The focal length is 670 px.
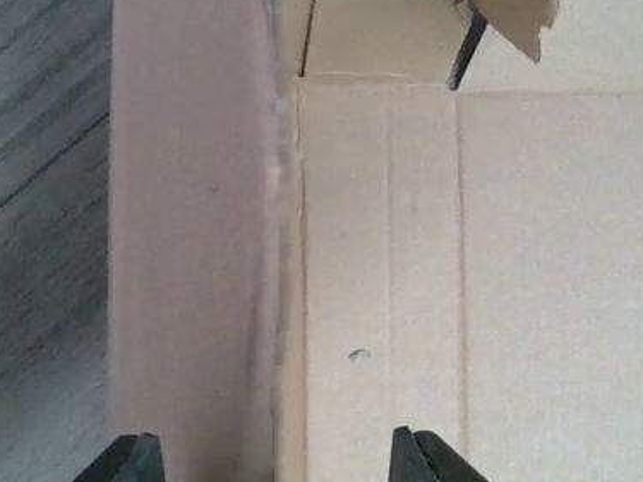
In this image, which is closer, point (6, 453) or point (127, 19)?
point (127, 19)

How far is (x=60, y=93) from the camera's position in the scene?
0.655ft

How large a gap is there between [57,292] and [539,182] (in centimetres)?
15.4

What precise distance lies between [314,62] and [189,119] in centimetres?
10.2

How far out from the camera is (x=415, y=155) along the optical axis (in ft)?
0.699

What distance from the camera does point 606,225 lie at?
0.723ft

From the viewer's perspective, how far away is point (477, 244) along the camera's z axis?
214 millimetres

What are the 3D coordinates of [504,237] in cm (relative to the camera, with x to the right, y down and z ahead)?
(5.7, -0.1, 21.6)

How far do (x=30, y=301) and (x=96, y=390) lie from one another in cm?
3.3

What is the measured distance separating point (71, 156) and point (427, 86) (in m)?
0.113

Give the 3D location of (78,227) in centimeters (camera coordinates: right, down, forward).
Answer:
(-7.4, -0.4, 19.8)

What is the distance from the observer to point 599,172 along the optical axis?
221mm

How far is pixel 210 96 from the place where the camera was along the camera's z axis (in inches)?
4.32

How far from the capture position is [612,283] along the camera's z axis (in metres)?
0.220

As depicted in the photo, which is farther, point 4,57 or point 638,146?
point 638,146

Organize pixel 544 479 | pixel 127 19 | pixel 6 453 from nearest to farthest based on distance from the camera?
1. pixel 127 19
2. pixel 6 453
3. pixel 544 479

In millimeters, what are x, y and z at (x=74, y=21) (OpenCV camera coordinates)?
(-76, -68, 201)

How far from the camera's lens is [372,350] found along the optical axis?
208 mm

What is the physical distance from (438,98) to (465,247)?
48 millimetres

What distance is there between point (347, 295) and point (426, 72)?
75 millimetres

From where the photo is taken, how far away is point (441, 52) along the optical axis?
0.214 meters

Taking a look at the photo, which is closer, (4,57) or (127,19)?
(127,19)

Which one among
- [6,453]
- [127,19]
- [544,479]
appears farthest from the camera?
[544,479]
